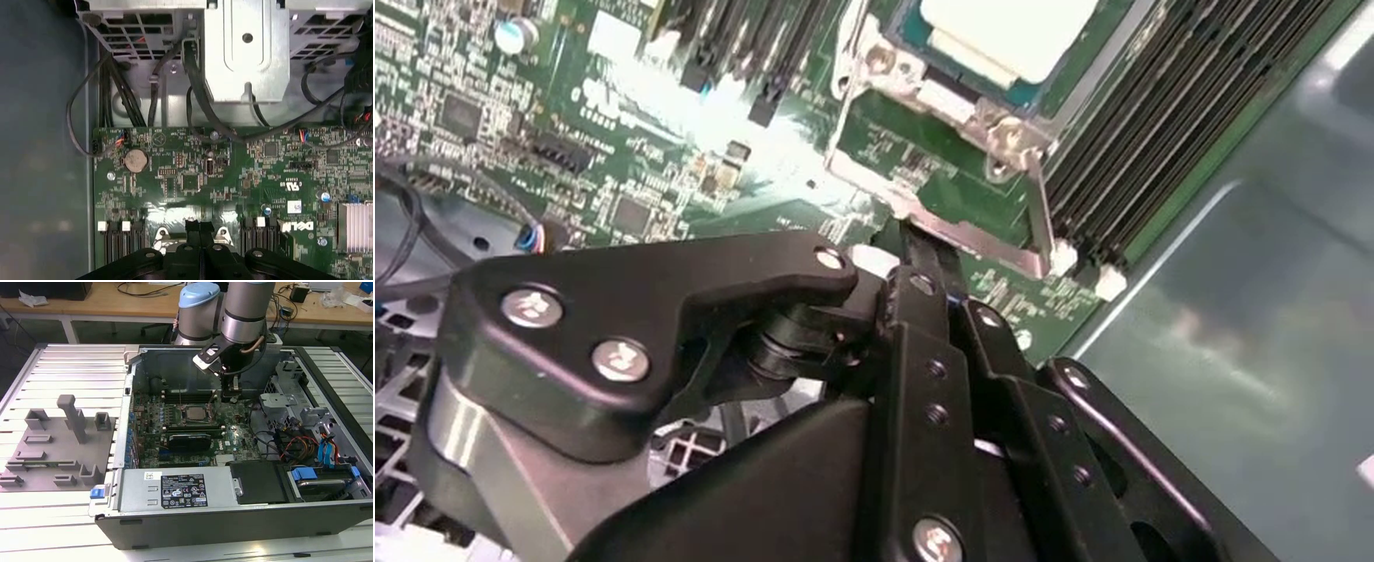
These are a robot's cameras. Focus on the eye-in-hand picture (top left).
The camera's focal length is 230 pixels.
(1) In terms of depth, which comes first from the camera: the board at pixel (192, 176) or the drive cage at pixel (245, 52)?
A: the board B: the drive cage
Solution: B
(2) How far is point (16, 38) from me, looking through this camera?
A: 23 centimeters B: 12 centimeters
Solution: B
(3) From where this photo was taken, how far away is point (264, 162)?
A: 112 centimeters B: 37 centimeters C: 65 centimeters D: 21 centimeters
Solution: D
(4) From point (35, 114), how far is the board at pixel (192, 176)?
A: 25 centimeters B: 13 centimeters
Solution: B
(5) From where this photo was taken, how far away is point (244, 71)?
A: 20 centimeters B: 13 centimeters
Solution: B
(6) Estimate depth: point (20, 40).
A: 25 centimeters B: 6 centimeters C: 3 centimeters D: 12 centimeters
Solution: D
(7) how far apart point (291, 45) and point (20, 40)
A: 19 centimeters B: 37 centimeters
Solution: A
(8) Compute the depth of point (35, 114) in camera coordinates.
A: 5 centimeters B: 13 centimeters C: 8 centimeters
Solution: B
